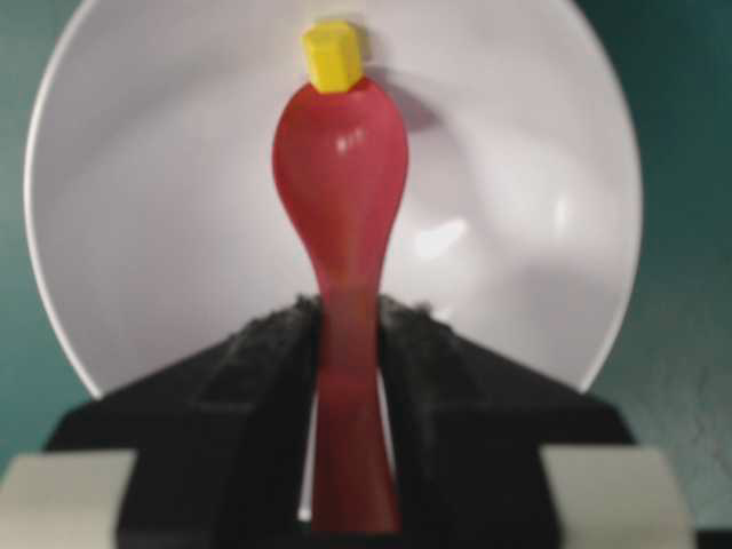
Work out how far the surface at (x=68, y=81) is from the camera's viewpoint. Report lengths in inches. About 7.5in from the camera.
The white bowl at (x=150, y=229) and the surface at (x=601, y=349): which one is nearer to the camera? That's the surface at (x=601, y=349).
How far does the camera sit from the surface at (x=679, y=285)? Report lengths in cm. 23.6cm.
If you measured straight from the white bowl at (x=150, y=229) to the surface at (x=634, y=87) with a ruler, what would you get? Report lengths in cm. The distance is about 15.4cm.
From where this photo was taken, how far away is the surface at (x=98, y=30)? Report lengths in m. Its depth is about 0.188m.
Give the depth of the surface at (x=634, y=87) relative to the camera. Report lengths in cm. 22.9cm from the camera.
